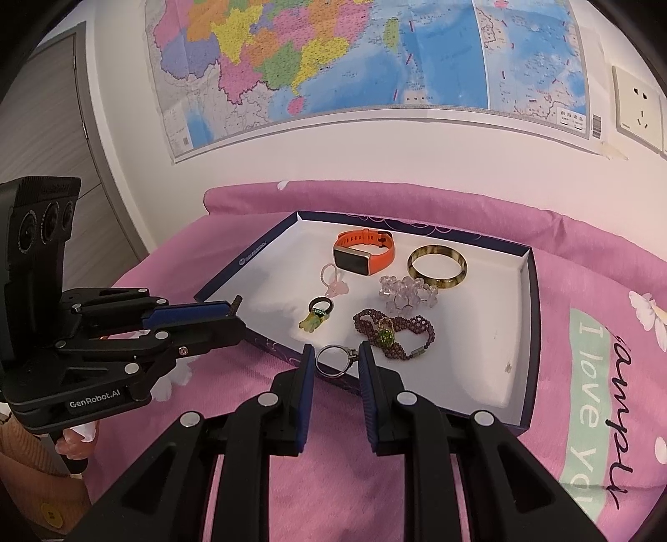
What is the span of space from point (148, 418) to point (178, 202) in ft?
2.578

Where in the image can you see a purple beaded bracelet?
[394,329]

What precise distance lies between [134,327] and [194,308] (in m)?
0.047

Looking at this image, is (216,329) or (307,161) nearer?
(216,329)

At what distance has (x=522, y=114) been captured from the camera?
0.179 meters

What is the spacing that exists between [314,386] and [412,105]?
326 mm

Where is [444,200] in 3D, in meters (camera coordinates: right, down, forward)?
(0.140, -0.112, 0.293)

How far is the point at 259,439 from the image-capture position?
2.38 inches

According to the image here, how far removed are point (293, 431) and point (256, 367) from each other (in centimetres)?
14.1

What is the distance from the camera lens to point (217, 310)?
0.147 m

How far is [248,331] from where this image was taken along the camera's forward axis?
19.4 centimetres

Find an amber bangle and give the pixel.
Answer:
(437, 267)

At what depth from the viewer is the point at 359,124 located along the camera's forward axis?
301 mm

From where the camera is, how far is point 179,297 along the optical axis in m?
0.292

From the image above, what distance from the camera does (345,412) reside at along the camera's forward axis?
15.8 centimetres

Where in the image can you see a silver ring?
(334, 362)

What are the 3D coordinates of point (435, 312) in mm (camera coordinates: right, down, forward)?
(85, 20, 205)

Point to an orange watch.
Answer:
(365, 252)

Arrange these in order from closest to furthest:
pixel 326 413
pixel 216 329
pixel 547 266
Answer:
pixel 216 329 < pixel 326 413 < pixel 547 266

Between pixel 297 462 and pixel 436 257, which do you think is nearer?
pixel 297 462

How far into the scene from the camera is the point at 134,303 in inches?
4.82

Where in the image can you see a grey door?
[46, 138]
